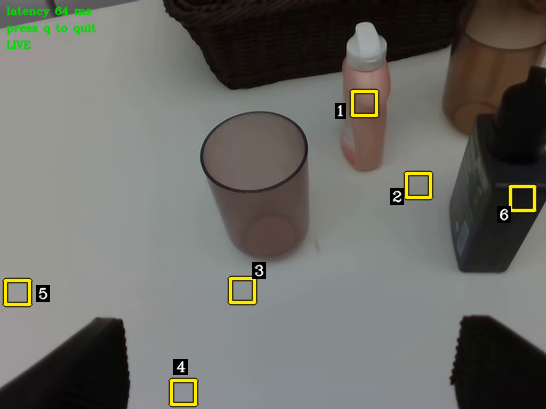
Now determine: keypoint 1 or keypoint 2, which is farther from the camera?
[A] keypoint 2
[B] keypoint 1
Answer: A
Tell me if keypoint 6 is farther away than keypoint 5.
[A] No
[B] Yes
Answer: A
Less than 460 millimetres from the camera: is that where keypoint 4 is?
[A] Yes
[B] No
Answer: A
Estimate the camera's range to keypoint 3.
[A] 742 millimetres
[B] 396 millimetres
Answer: B
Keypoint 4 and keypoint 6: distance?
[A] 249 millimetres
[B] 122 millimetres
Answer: A
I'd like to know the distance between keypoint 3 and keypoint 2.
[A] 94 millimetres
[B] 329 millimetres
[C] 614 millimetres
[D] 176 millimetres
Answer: D
